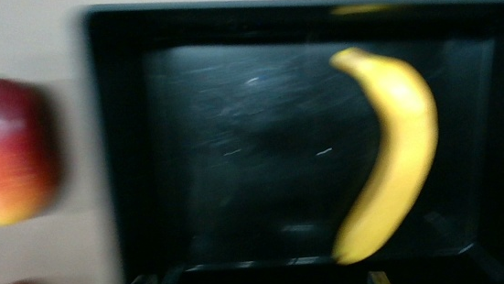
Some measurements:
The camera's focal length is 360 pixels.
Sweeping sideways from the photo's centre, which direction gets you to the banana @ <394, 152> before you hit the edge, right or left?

right

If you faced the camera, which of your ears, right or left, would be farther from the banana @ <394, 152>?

right

